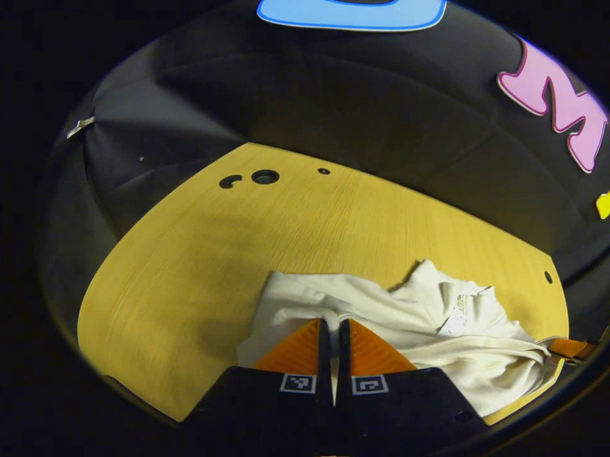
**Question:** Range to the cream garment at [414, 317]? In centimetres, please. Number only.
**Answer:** 20.0

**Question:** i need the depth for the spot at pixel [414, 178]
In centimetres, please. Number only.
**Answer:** 37.7

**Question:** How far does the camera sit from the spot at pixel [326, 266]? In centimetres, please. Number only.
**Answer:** 25.9

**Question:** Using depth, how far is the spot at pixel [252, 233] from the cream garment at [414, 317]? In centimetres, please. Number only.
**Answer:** 25.3

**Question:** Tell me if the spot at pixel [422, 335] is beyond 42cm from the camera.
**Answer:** nope

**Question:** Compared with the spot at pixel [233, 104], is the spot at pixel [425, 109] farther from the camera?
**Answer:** nope

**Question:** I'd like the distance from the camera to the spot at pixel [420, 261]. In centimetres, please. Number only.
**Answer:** 29.0

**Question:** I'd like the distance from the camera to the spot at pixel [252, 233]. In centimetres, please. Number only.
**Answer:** 28.7

